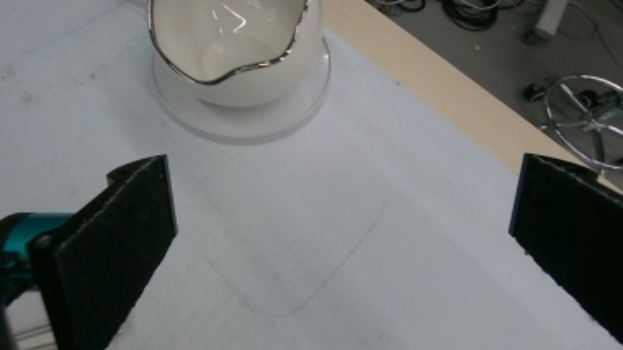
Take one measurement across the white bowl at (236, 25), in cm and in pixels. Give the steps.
Actual size ≈ 12.9 cm
Edge pixels: (151, 32), (321, 32)
Apparent size = 321 − 151 = 170 px
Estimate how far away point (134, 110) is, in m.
0.315
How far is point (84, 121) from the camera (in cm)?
30.5
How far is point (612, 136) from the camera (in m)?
1.084
